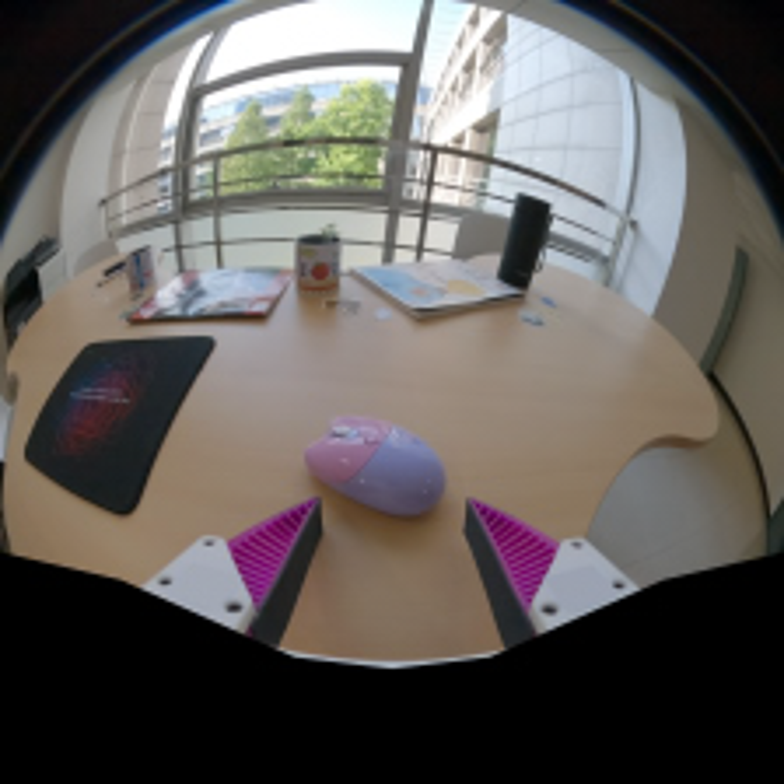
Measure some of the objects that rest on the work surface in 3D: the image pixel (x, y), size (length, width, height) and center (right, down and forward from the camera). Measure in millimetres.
1. pink and purple computer mouse: [372, 463], [90, 57, 35], [-11, 55, 209] mm

